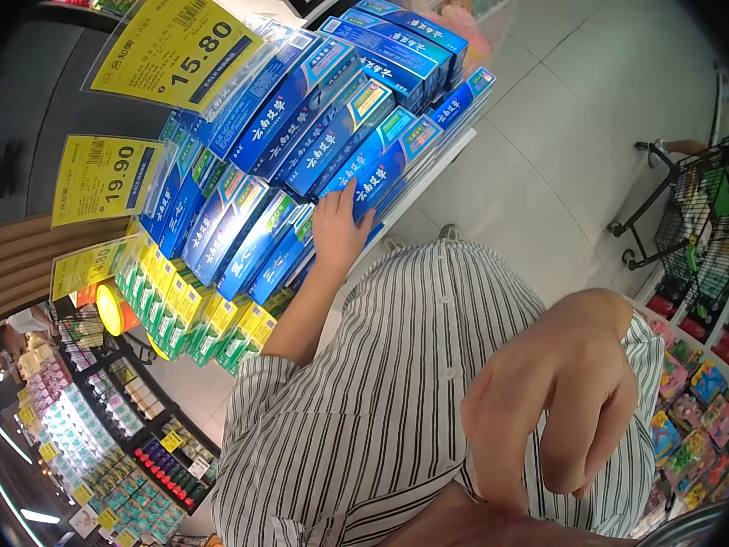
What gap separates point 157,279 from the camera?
1.463ft

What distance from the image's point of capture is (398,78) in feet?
1.15

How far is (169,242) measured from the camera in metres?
0.41

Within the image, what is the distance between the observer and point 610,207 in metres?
1.05

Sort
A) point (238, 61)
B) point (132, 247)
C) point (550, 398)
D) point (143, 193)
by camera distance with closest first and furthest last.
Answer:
point (550, 398) < point (238, 61) < point (143, 193) < point (132, 247)

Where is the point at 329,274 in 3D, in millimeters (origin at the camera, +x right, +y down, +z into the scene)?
(-52, 1, 418)

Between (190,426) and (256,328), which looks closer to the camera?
(256,328)

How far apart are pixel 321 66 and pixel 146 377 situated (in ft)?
9.55

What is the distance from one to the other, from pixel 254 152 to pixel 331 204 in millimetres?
143

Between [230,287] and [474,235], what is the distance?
1.15 metres

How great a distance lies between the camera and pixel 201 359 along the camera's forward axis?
1.751 ft

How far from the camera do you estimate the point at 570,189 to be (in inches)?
43.92

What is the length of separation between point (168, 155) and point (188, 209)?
11.2cm

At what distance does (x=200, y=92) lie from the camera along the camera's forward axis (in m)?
0.27

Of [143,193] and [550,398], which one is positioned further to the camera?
[143,193]

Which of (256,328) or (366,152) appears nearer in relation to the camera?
(366,152)

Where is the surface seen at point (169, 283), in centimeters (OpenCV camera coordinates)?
(-37.4, 1.5, 44.1)

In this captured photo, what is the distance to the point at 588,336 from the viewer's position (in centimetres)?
9.1

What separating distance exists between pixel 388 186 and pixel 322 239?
131 millimetres

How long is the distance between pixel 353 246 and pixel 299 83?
25.2cm

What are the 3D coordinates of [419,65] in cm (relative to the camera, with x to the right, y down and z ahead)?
(8.8, -32.7, 34.2)

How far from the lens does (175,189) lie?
385 millimetres

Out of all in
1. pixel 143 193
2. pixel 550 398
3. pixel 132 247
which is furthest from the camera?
pixel 132 247
